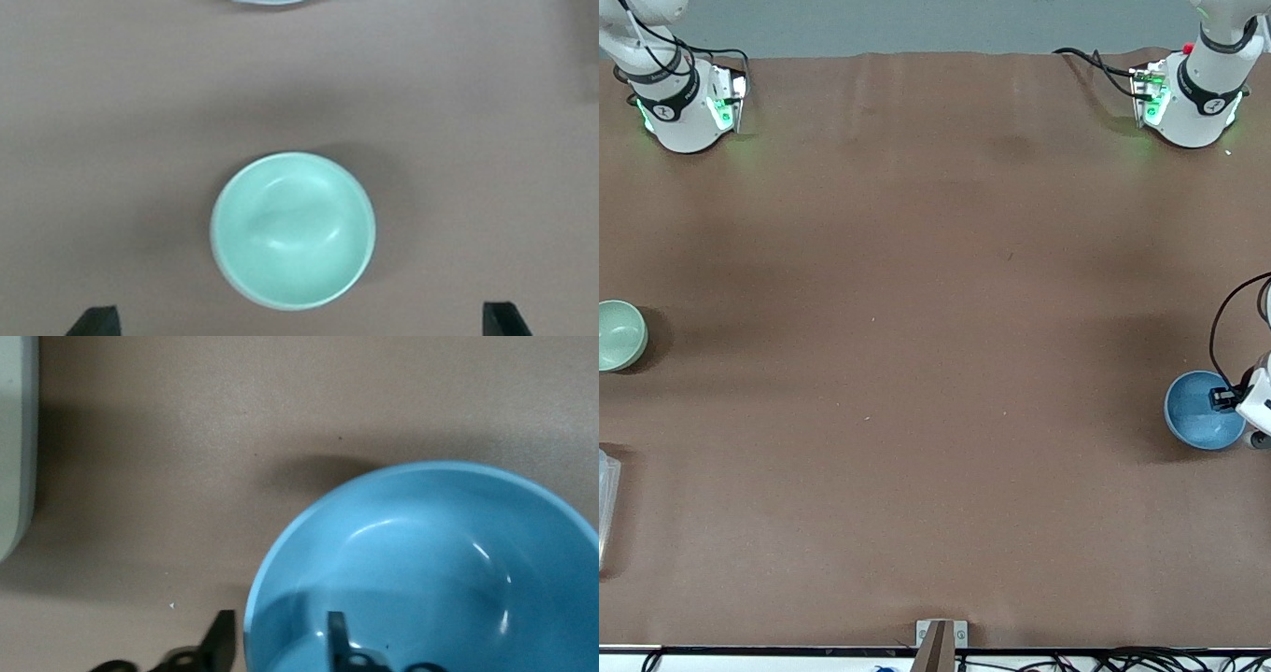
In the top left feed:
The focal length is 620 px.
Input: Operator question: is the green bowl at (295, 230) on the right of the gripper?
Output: no
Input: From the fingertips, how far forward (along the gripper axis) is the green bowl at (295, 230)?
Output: about 0.374 m
